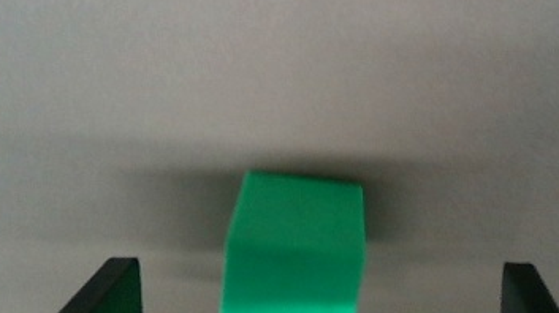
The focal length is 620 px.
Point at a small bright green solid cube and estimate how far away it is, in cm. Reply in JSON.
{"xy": [298, 239], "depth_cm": 15.6}
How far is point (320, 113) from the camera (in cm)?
17.8
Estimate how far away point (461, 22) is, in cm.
16.9
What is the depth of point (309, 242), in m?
0.157
